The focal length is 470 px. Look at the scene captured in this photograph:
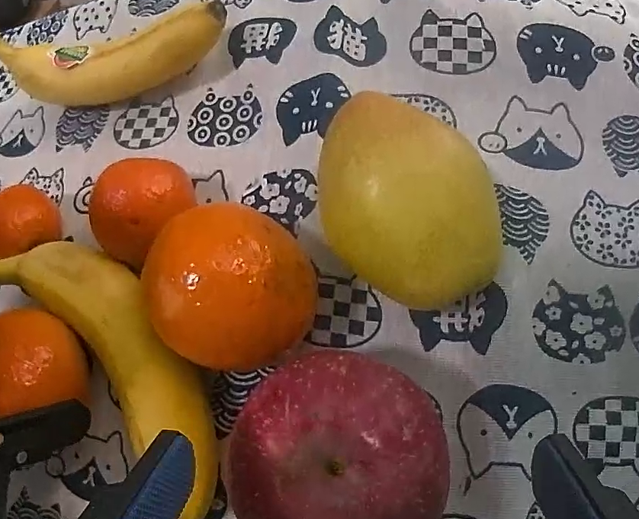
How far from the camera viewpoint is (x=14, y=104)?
0.265 m

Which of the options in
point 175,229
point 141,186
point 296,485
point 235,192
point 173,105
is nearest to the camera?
point 296,485

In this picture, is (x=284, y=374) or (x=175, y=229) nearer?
(x=284, y=374)

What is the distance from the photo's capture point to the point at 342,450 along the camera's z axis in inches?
4.58

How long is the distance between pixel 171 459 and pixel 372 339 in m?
0.102

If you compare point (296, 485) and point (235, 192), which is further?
point (235, 192)

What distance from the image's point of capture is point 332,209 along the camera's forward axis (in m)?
0.157

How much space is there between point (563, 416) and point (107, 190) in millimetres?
208

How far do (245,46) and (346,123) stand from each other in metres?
0.112

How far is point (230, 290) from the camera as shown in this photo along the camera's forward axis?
0.483 feet

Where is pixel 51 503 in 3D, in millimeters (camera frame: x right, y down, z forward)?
(-133, 111, 177)

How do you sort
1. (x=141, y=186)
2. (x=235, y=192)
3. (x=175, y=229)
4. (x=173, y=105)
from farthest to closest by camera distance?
(x=173, y=105) → (x=235, y=192) → (x=141, y=186) → (x=175, y=229)

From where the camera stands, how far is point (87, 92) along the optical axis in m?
0.226

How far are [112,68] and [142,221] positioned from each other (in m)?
0.099

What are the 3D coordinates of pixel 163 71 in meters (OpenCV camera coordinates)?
(-0.080, -0.097, 0.218)

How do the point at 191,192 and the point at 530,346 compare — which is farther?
the point at 191,192

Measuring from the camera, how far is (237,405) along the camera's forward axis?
0.184m

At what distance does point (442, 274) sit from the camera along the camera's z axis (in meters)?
0.145

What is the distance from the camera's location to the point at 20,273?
183 millimetres

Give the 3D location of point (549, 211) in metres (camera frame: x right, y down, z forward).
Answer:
(0.100, -0.023, 0.188)

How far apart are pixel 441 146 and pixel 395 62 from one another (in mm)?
95

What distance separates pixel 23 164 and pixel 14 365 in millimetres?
154

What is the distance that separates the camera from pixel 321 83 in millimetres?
215
